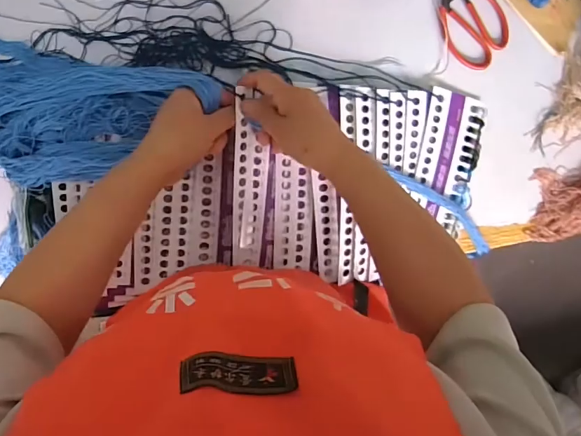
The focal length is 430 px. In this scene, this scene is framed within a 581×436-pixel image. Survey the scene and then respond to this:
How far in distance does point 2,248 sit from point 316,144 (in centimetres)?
52.0

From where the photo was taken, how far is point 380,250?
1.305 feet

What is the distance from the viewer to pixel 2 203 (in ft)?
1.806

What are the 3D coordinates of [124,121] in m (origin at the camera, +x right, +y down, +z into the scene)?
(-0.190, -0.115, 0.470)

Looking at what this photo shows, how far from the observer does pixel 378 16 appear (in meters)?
0.486

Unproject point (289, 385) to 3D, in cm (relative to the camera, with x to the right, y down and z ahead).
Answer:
(0.3, 8.5, 21.2)

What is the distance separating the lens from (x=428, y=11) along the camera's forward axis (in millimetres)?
483

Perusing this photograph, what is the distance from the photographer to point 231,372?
0.693 ft

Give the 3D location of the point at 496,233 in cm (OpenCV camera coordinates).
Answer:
(33.0, 2.2, 62.8)

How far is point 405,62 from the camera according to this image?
0.512 metres

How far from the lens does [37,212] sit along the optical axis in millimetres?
513

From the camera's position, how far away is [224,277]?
280mm

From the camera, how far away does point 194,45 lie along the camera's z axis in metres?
0.480
